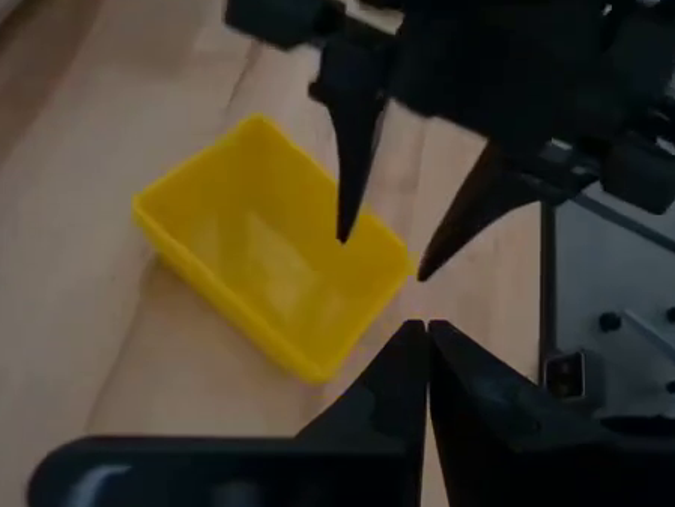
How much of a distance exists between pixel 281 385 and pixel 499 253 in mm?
268

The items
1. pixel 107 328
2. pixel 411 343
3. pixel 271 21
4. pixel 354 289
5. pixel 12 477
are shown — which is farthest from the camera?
pixel 354 289

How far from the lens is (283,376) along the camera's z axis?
1.193ft

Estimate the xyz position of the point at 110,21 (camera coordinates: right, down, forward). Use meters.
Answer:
(-0.191, -0.196, 0.434)

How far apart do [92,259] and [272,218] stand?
0.13 meters

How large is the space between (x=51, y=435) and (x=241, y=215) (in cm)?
19.2

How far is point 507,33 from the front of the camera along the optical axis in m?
0.15

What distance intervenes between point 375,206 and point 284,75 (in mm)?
156

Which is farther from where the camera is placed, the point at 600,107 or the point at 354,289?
the point at 354,289

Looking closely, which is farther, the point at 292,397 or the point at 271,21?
the point at 292,397

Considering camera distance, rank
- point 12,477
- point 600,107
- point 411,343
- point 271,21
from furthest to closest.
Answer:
1. point 12,477
2. point 271,21
3. point 600,107
4. point 411,343

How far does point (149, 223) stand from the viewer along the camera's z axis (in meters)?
0.29

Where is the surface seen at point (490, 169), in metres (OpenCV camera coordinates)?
(0.068, -0.037, 0.209)

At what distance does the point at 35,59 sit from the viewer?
0.39 meters

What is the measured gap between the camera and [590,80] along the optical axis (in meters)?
0.15

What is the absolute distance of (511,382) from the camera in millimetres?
72

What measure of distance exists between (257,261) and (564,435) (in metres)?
0.34

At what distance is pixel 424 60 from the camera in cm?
16.8

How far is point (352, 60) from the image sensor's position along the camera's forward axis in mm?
195

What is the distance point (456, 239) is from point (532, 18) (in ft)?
0.33

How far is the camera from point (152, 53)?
1.433 feet

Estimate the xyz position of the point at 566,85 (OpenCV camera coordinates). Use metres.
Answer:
(0.075, -0.056, 0.154)

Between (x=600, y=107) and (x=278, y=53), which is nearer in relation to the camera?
(x=600, y=107)
